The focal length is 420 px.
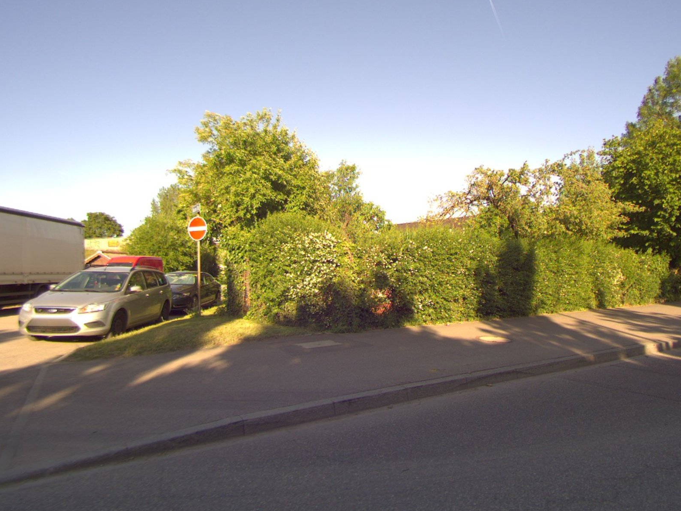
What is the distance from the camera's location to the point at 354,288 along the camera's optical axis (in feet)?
30.5

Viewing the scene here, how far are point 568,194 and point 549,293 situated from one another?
10.7ft

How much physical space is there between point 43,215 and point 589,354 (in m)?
18.9

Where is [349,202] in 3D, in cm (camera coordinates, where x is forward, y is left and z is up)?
(1867, -41, 226)

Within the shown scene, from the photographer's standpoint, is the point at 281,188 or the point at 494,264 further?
the point at 281,188

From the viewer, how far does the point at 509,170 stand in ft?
36.4

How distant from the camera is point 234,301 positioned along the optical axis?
36.1 feet

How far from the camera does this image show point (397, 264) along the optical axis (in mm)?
9488

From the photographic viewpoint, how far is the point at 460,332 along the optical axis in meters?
8.45

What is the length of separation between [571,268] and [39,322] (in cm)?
1364

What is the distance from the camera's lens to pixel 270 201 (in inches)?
512

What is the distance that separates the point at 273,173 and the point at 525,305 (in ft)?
26.5

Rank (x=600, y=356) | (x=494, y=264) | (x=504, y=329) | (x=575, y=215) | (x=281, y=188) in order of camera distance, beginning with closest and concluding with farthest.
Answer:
(x=600, y=356) < (x=504, y=329) < (x=494, y=264) < (x=575, y=215) < (x=281, y=188)

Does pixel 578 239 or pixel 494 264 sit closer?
pixel 494 264

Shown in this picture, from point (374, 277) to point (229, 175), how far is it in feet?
20.4

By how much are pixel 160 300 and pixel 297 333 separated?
15.6 ft

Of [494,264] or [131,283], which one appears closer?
[131,283]

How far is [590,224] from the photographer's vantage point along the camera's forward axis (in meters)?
12.0

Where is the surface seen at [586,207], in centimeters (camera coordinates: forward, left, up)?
(1397, -808, 151)

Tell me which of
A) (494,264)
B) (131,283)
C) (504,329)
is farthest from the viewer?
(494,264)

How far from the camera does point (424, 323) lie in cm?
988

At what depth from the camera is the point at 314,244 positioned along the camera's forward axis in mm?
9205

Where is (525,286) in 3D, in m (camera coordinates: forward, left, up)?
(11.83, -5.17, -0.85)
